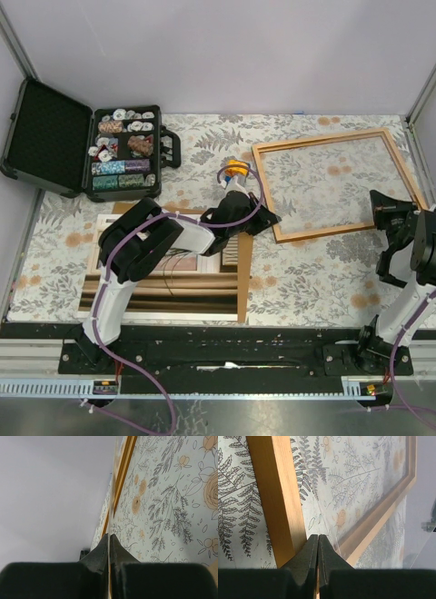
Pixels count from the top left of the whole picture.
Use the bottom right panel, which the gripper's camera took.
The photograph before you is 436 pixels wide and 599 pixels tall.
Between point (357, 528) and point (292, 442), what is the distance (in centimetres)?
15.2

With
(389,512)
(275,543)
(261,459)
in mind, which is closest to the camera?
(261,459)

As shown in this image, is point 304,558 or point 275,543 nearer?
point 304,558

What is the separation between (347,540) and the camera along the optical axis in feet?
0.80

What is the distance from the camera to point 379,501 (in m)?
0.33

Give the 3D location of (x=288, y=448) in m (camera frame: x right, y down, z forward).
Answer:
(-0.023, -0.041, 0.120)

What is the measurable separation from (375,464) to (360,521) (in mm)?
93

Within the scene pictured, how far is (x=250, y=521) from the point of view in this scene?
0.413 feet

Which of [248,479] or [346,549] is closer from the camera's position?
[248,479]

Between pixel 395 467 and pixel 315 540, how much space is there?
12.71 inches

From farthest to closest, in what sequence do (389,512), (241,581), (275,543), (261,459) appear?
(389,512) → (275,543) → (261,459) → (241,581)

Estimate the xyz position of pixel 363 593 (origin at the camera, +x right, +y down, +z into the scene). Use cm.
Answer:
(0.6, 1.2, 3.2)

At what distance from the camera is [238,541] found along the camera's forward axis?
4.73 inches

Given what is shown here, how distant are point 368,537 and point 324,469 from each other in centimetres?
11.7

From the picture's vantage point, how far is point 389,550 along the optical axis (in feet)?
1.40

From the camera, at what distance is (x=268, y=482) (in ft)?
0.40

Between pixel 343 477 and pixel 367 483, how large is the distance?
72mm

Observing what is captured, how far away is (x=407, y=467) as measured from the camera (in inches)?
19.39

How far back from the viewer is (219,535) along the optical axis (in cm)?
11.0

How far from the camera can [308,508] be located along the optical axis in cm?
17.6

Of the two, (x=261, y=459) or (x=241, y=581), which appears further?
(x=261, y=459)

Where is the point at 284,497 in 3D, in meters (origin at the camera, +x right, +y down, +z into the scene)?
(-0.025, -0.012, 0.121)

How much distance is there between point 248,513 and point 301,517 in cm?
3.3
